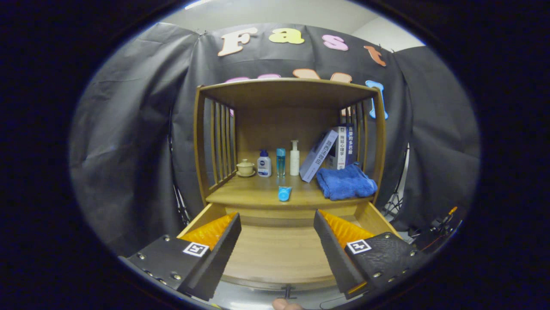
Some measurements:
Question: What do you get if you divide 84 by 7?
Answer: It's 12

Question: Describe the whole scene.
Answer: A wooden shelf unit with slatted sides stands in front of black fabric, with an open drawer below it. On the shelf are a small pot, some bottles, a few upright books or boxes, a crumpled blue cloth and a small blue item near the front. Two dark gripper jaws with orange inner parts reach in from the bottom, and colourful letters hang on the fabric above.

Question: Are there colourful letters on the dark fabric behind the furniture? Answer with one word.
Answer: Yes

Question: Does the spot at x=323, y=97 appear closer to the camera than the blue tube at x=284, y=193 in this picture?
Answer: Nope

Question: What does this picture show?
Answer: It shows a fisheye view of a gripper in front of a wooden shelf unit holding bottles, books or boxes, and a blue cloth.

